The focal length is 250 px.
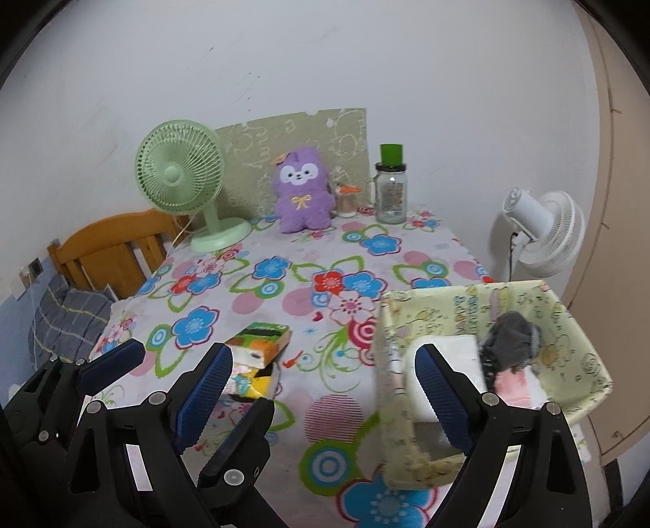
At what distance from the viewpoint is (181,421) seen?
62 millimetres

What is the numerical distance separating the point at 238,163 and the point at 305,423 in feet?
2.132

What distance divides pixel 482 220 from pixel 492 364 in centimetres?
68.0

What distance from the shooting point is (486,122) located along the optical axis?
0.518m

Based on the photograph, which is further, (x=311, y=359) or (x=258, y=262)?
(x=258, y=262)

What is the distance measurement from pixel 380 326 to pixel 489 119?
2.448ft

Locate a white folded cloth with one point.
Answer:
(451, 349)

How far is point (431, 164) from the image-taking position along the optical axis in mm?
613

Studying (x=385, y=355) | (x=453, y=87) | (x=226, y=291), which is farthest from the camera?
(x=453, y=87)

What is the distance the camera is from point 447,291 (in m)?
0.209

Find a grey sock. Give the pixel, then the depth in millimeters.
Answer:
(512, 337), 183 millimeters

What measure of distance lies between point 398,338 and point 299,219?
402 millimetres

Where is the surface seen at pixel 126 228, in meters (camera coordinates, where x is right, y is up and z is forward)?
(-0.687, 0.176, 0.664)

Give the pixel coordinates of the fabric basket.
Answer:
(574, 328)

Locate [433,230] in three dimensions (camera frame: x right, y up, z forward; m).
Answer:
(0.253, 0.109, 0.526)

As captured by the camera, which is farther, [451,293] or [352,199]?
[352,199]

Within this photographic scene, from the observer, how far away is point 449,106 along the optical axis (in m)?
0.508

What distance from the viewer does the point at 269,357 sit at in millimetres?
254

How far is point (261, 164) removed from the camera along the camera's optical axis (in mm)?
623

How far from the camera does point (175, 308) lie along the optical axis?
0.389 meters
